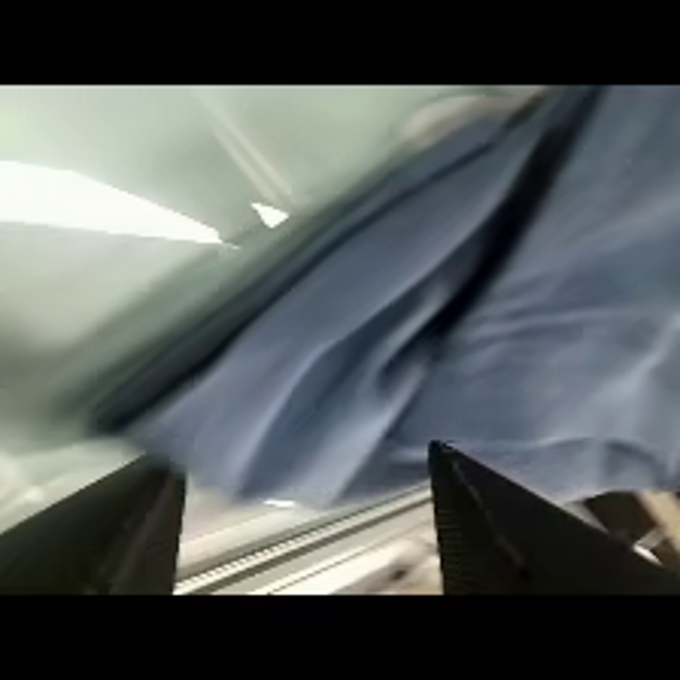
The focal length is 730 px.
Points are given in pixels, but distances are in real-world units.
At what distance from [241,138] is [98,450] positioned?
0.272 ft

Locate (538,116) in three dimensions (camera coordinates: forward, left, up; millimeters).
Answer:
(166, -51, 54)

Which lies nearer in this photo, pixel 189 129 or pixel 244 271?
pixel 189 129

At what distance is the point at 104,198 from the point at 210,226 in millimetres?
23

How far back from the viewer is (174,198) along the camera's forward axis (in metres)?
0.125

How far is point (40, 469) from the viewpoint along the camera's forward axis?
16.1cm

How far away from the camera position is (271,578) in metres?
0.330

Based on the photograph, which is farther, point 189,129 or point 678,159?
point 678,159

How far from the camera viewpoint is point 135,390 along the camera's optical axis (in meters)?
0.158

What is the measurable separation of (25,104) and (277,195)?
0.169 feet

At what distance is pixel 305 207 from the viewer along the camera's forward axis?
0.145m

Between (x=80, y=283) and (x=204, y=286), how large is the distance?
27mm

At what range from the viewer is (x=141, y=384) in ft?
0.517

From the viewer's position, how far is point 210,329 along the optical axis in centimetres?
15.8

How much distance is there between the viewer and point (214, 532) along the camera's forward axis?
250 millimetres

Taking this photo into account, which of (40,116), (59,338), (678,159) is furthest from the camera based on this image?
(678,159)

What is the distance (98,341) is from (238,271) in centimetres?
3.1

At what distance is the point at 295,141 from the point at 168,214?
0.026 metres

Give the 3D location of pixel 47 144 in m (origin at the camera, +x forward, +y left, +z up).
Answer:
(0.104, 0.039, 0.030)

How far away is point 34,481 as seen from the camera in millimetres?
163

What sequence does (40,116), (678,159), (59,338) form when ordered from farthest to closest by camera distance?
(678,159) > (59,338) > (40,116)

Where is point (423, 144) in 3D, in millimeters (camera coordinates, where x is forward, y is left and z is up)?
(152, -22, 43)
